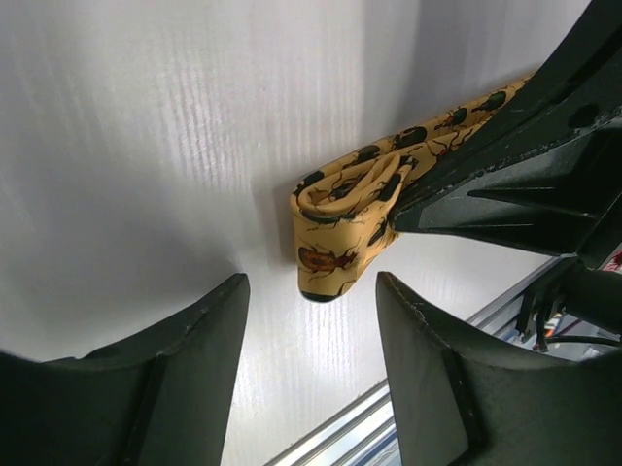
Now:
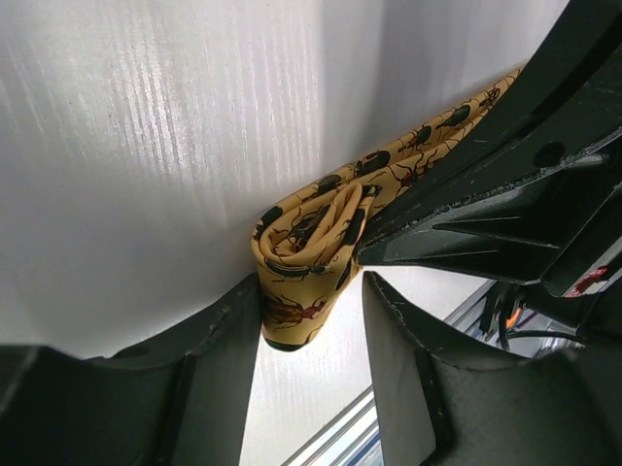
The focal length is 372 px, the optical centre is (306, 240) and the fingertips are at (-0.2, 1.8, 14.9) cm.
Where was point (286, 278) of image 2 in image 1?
[320, 225]
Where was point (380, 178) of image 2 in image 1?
[417, 151]
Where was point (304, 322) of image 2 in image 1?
[337, 272]
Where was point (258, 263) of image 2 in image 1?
[293, 215]
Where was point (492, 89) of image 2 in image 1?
[528, 78]
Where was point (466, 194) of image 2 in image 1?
[501, 158]
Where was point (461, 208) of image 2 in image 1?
[495, 172]
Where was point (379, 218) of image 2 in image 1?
[415, 186]
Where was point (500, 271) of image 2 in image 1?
[535, 243]
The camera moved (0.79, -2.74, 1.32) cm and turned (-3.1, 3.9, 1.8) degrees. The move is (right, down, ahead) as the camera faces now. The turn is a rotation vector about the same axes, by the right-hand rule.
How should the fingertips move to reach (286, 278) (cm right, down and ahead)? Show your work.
In image 1: (320, 225)
Lens distortion: small
Corrected for the turn = (320, 225) rotated by (3.1, -3.9, -1.8) degrees = (294, 205)
Parallax in y = 205 − 278 = -73 px
Pixels from centre = 205 − 240 = -35 px
Depth = (focal length × move down − pixels from centre × move ahead) ÷ parallax = (372 × (-2.74) − (-35) × 1.32) ÷ (-73) = (-1019.28 − (-46.2)) ÷ (-73) = -973.08 ÷ (-73) = 13.3 cm
Right of the camera = (x − centre x) × depth ÷ focal length = (286 − 306) × 13.3 ÷ 372 = -0.7 cm
Down from the camera = (y − centre y) × depth ÷ focal length = (278 − 240) × 13.3 ÷ 372 = 1.4 cm
From the fingertips = (right, down, depth) − fingertips = (-0.7, 1.4, 13.3) − (-0.2, 1.8, 14.9) = (-0.5, -0.4, -1.6) cm
Would the fingertips close on that exact spot? maybe
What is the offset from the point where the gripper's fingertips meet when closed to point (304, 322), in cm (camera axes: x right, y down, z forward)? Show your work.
In image 1: (337, 272)
Lens distortion: small
Corrected for the turn = (337, 272) rotated by (3.1, -3.9, -1.8) degrees = (312, 251)
Parallax in y = 251 − 322 = -71 px
Pixels from centre = 251 − 240 = 11 px
Depth = (focal length × move down − pixels from centre × move ahead) ÷ parallax = (372 × (-2.74) − 11 × 1.32) ÷ (-71) = (-1019.28 − 14.52) ÷ (-71) = -1033.8 ÷ (-71) = 14.6 cm
Right of the camera = (x − centre x) × depth ÷ focal length = (304 − 306) × 14.6 ÷ 372 = -0.1 cm
Down from the camera = (y − centre y) × depth ÷ focal length = (322 − 240) × 14.6 ÷ 372 = 3.2 cm
From the fingertips = (right, down, depth) − fingertips = (-0.1, 3.2, 14.6) − (-0.2, 1.8, 14.9) = (0.1, 1.4, -0.3) cm
Would the fingertips close on that exact spot? yes
